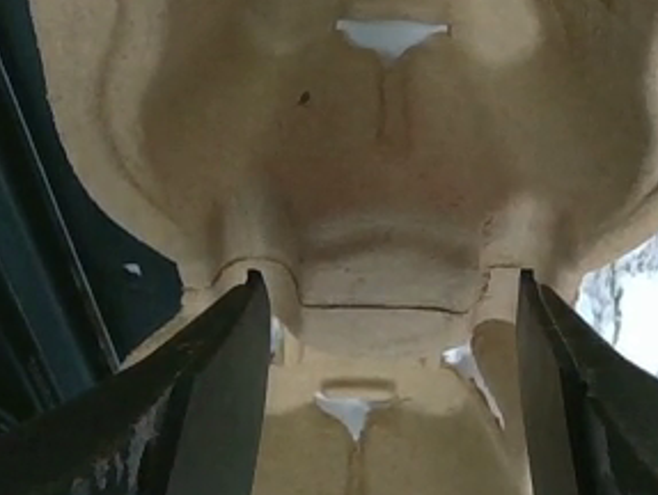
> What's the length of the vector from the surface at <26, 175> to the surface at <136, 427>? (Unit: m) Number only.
0.128
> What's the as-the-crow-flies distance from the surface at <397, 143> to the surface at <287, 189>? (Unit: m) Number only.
0.020
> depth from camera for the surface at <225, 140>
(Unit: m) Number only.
0.148
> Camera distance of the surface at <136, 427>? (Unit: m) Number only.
0.090
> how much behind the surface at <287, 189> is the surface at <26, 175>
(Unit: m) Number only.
0.056
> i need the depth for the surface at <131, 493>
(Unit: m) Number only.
0.084
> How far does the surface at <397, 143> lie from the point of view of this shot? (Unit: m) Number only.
0.151
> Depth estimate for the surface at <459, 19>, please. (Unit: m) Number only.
0.159
